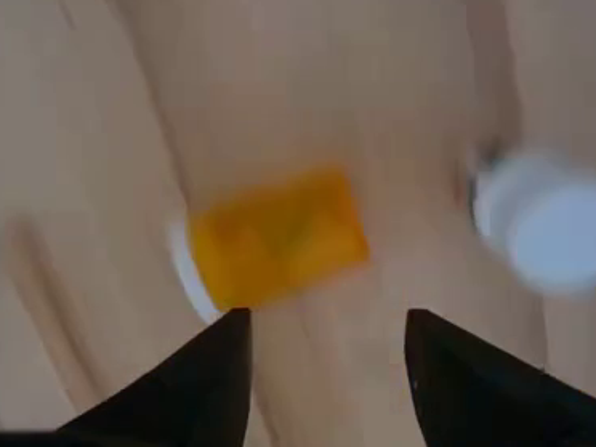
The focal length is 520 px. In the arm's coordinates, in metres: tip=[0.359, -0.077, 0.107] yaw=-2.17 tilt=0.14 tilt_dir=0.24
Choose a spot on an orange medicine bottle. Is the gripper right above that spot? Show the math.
Orange medicine bottle: pixel (279, 239)
Spot straight below the gripper: (342, 238)
Offset right in the picture ≈ -0.024 m
Offset up in the picture ≈ -0.001 m
Picture right, in the arm's axes = (cos(yaw), sin(yaw)) = (cos(-2.17), sin(-2.17)) = (-0.564, -0.826)
Picture up, in the arm's axes = (-sin(yaw), cos(yaw)) = (0.826, -0.564)
Move = offset right * picture right + offset up * picture up = -0.024 * (-0.564, -0.826) + (-0.001) * (0.826, -0.564) = (0.013, 0.020) m
Target = tip + move = (0.359, -0.077) + (0.013, 0.020) = (0.372, -0.057) m
Distance to move = sqrt(0.013^2 + 0.020^2) = 0.024 m
Lined up (within 0.02 m)? 0.024 >= 0.02, so no
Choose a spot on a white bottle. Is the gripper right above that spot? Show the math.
White bottle: pixel (555, 226)
Spot straight below the gripper: (342, 238)
Offset right in the picture ≈ 0.063 m
Offset up in the picture ≈ 0.013 m
Picture right, in the arm's axes = (cos(yaw), sin(yaw)) = (cos(-2.17), sin(-2.17)) = (-0.564, -0.826)
Picture up, in the arm's axes = (-sin(yaw), cos(yaw)) = (0.826, -0.564)
Move = offset right * picture right + offset up * picture up = 0.063 * (-0.564, -0.826) + 0.013 * (0.826, -0.564) = (-0.025, -0.059) m
Target = tip + move = (0.359, -0.077) + (-0.025, -0.059) = (0.334, -0.136) m
Distance to move = sqrt((-0.025)^2 + (-0.059)^2) = 0.064 m
Lined up (within 0.02 m)? 0.064 >= 0.02, so no
